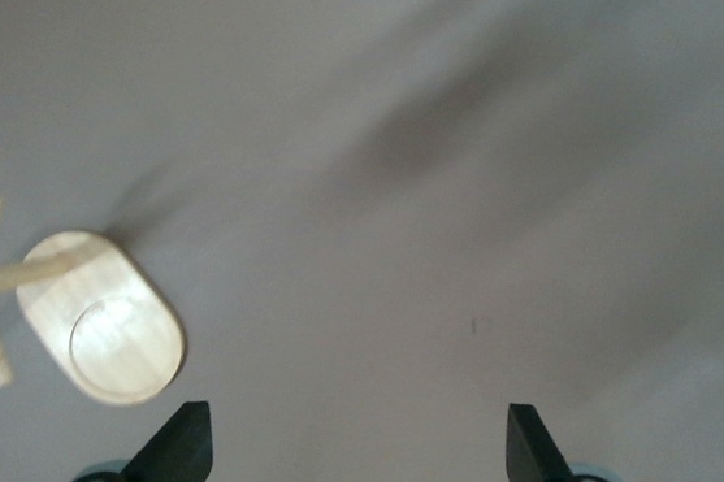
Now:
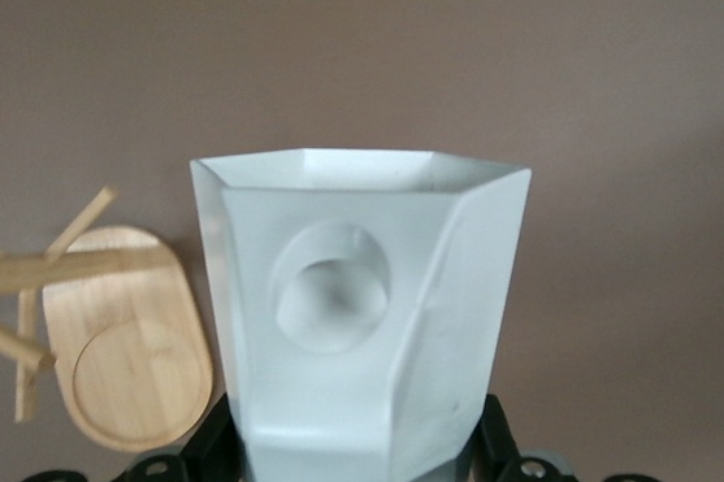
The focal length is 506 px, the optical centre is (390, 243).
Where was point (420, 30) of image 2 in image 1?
out of view
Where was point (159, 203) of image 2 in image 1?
[78, 205]
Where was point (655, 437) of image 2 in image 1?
[575, 245]
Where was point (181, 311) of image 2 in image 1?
[130, 282]
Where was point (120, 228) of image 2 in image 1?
[54, 234]
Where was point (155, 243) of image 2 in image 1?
[86, 238]
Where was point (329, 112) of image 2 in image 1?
[181, 76]
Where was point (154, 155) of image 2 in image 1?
[57, 168]
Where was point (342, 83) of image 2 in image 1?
[182, 47]
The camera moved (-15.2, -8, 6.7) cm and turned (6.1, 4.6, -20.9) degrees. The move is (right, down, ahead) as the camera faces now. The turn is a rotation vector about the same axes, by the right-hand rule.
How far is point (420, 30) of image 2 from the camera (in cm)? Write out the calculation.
Same point in image 1: out of view, so can't triangulate
Estimated depth ≈ 53.3 cm
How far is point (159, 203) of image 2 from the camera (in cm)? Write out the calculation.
Same point in image 1: (78, 205)
Lens distortion: small
Corrected for the turn = (78, 205) rotated by (-6.1, -4.6, 20.9) degrees = (51, 137)
Shift in x = 51 − 159 = -108 px
Pixels from centre = 51 − 390 = -339 px
Depth = (focal length × move right − pixels from centre × move ahead) / shift = (506 × (-15.2) − (-339) × 6.7) / (-108) = (-7691.2 − (-2271.3)) / (-108) = -5419.9 / (-108) = 50.2 cm
